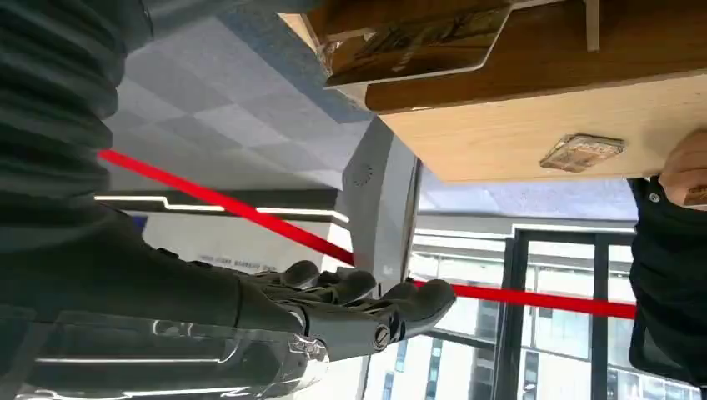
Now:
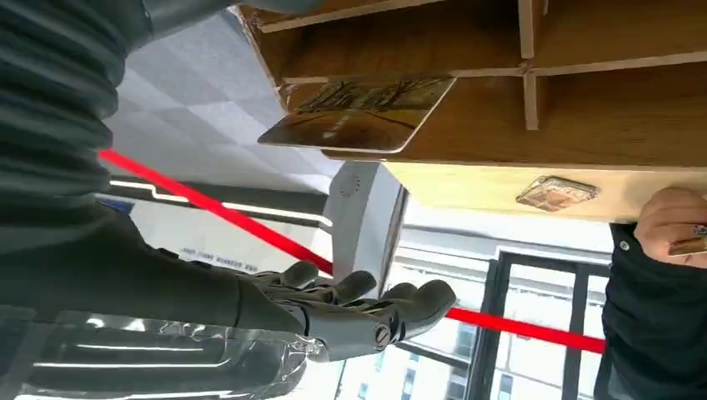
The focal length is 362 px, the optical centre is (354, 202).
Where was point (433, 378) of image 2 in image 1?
[457, 364]
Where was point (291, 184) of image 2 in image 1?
[300, 182]
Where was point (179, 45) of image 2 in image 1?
[179, 52]
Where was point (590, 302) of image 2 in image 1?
[612, 273]
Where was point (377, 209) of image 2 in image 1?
[391, 196]
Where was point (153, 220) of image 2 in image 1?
[166, 230]
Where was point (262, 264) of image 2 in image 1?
[278, 264]
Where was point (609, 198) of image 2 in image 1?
[636, 152]
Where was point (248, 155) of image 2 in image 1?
[256, 157]
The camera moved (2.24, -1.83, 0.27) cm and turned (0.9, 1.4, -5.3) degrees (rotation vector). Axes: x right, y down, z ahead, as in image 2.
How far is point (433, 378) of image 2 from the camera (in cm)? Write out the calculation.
Match in image 1: (457, 364)
Lens distortion: small
Corrected for the turn = (457, 364) rotated by (-0.9, -1.4, 5.3) degrees = (433, 378)
Disparity in x = 433 - 433 = 0 px, too small to triangulate
Depth ≈ 369.5 cm
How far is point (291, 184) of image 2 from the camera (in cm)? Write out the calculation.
Match in image 1: (300, 182)
Lens distortion: small
Corrected for the turn = (300, 182) rotated by (-0.9, -1.4, 5.3) degrees = (293, 182)
Disparity in x = 293 - 291 = 2 px, too small to triangulate
Depth ≈ 372.9 cm
